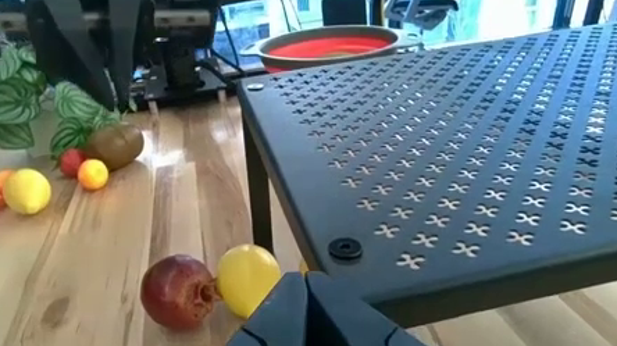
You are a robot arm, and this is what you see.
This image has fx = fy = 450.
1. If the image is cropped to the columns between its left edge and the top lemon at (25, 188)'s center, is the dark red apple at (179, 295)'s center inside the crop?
No.
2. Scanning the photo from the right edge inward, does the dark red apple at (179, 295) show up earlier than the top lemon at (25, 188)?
Yes.
